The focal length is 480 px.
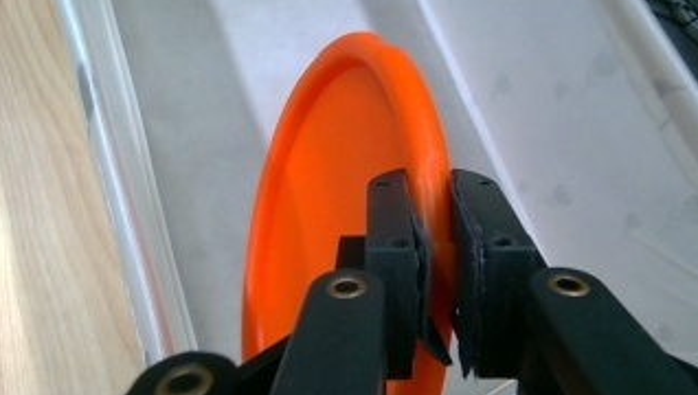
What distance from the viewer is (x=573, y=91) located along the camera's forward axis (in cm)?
31.1

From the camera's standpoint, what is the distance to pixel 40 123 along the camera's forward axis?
0.346 m

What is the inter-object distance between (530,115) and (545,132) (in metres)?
0.020

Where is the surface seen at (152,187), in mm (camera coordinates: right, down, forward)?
(-136, -7, 345)

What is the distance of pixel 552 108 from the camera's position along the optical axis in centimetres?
33.4

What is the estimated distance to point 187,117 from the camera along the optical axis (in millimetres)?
366

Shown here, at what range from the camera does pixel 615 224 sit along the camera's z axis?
0.310 metres

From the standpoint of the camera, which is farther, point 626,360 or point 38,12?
point 38,12

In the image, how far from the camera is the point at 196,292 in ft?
1.094

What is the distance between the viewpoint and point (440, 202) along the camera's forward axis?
0.344ft

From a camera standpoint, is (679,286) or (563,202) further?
(563,202)

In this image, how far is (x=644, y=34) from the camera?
24.6 cm

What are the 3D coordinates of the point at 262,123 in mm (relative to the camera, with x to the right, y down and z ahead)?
(-66, -57, 375)

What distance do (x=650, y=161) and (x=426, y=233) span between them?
0.795 feet

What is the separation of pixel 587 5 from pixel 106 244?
347mm

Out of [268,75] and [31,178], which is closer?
[31,178]

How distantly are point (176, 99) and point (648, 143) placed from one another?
1.072ft
